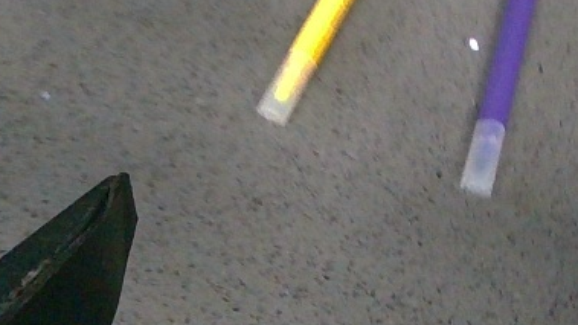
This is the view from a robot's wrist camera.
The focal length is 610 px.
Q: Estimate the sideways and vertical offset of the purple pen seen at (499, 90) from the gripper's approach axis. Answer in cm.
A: You'd move 8.6 cm right and 9.8 cm down.
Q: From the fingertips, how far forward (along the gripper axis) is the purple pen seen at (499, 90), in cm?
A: 19.4 cm in the pointing direction.
